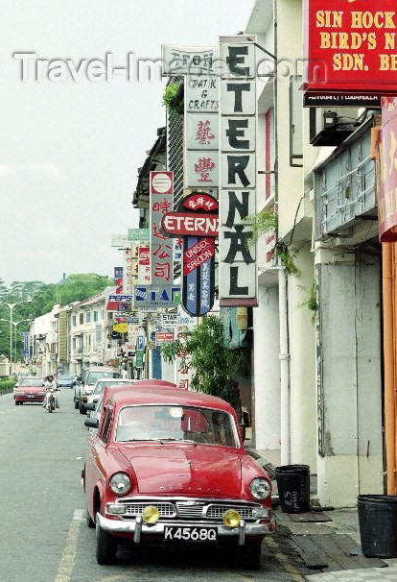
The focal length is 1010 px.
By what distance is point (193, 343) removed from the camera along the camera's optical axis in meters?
25.4

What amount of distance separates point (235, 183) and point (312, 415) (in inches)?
221

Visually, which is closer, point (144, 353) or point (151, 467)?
point (151, 467)

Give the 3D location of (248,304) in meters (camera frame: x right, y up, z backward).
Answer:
(1.00, -0.28, -20.12)

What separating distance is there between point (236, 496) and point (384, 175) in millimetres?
3416

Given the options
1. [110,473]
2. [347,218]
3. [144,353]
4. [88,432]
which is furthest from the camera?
[144,353]

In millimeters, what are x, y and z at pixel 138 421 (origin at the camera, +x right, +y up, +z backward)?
(-635, -1376, -10653)

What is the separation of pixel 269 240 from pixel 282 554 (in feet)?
33.4

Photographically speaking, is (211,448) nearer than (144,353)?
Yes

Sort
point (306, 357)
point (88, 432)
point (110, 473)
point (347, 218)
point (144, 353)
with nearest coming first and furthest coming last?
point (110, 473) → point (347, 218) → point (306, 357) → point (88, 432) → point (144, 353)

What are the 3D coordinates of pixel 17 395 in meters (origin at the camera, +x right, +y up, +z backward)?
(-9.51, -5.47, -52.88)

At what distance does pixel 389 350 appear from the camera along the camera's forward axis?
10.9 meters

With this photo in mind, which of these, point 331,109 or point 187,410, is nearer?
point 187,410

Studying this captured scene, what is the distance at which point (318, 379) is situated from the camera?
14.2 meters

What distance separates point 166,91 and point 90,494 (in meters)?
27.9

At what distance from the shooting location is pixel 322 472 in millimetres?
14078

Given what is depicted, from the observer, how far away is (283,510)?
541 inches

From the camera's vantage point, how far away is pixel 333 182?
1333cm

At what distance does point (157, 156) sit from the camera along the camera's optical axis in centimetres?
5303

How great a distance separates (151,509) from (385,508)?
2.55 metres

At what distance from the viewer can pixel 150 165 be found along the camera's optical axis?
54113 millimetres

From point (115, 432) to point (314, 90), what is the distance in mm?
4237
